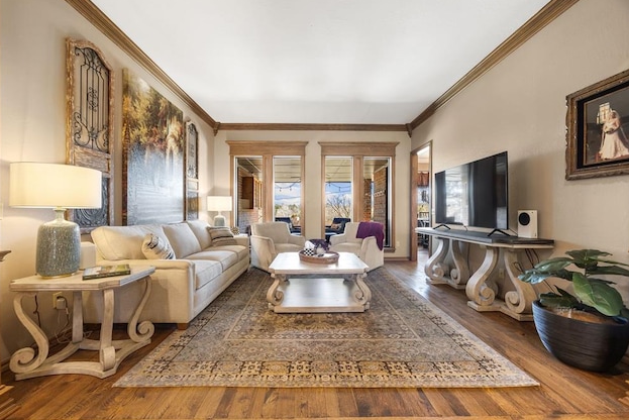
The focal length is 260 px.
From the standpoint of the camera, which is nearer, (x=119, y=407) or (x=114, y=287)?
(x=119, y=407)

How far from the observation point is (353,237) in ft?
16.0

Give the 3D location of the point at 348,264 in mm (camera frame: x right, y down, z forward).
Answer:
(380, 595, 2882)

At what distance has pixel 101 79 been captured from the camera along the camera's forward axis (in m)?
2.56

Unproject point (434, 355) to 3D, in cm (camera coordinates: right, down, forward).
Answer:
(87, 105, 188)

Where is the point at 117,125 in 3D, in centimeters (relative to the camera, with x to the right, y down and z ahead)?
(-213, -92, 283)

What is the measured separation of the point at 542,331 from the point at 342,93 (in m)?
3.67

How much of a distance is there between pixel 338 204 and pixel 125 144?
4.07m

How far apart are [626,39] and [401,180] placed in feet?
12.9

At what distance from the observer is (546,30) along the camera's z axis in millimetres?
2405

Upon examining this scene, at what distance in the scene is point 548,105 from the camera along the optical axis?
2411 millimetres

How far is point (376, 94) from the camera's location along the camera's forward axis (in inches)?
161

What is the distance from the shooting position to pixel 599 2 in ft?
6.45

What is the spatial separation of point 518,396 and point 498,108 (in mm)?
2910

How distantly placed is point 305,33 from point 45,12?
211 centimetres

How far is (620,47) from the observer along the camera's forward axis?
185cm

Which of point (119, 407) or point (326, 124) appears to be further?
point (326, 124)

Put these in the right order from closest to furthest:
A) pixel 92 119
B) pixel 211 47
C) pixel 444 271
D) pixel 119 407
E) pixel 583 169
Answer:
pixel 119 407 < pixel 583 169 < pixel 92 119 < pixel 211 47 < pixel 444 271

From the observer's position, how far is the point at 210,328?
2307mm

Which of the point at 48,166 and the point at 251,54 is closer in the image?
the point at 48,166

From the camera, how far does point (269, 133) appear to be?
5.62 metres

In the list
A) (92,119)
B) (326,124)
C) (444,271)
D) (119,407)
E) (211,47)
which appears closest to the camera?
(119,407)

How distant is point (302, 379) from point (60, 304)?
6.56 feet
